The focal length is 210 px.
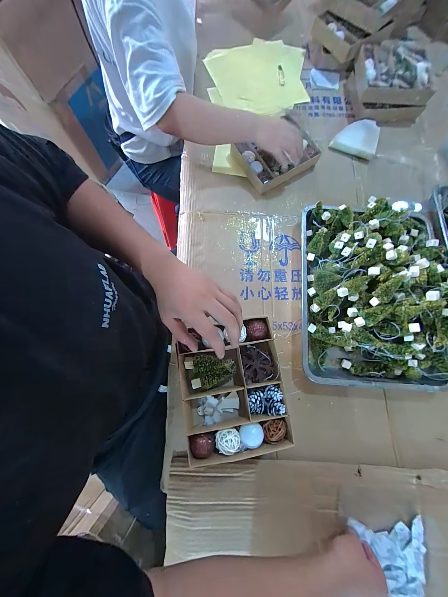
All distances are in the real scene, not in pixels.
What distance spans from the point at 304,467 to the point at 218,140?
0.767m

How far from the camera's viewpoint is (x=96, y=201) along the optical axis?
0.324 m

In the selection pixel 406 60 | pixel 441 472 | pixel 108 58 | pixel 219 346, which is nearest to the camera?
pixel 219 346

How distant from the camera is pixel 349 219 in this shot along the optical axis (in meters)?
0.511

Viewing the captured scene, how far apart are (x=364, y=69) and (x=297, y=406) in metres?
0.997

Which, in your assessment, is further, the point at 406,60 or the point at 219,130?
the point at 406,60

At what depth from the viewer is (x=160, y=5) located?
1.353 feet

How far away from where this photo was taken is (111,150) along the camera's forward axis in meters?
1.343

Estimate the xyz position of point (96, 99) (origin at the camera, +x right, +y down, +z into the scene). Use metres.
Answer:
(-0.657, -1.021, 1.099)

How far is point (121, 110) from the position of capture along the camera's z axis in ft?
2.131

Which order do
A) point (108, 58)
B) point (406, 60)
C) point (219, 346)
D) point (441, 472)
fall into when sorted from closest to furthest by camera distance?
1. point (219, 346)
2. point (441, 472)
3. point (108, 58)
4. point (406, 60)

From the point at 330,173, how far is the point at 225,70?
20.56 inches

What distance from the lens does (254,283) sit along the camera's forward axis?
560 millimetres

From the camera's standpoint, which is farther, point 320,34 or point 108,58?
point 320,34

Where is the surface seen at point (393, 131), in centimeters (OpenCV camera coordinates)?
(55.0, -54.4, 69.6)

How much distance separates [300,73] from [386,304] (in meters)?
0.820

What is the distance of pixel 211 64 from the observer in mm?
729

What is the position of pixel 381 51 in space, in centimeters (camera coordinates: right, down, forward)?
(46.5, -73.0, 63.3)

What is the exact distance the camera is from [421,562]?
0.412 meters

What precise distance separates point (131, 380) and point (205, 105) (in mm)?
595

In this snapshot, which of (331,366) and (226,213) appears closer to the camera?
(331,366)

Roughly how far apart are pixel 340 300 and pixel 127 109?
814 mm

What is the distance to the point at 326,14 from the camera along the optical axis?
2.110 feet
